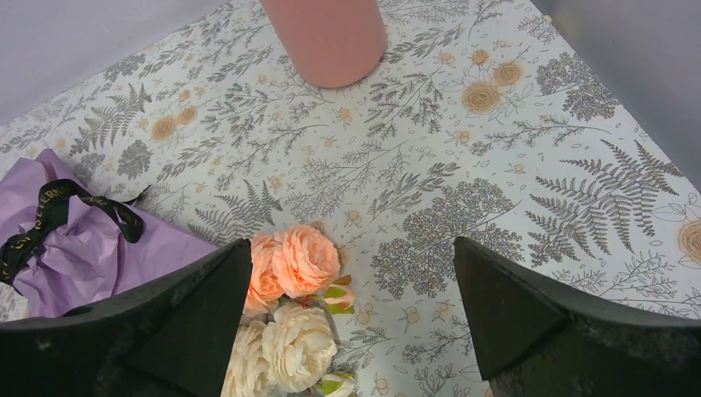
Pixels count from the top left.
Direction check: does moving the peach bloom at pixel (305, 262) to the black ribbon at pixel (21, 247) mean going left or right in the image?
left
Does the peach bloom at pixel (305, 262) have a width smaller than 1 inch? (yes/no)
no
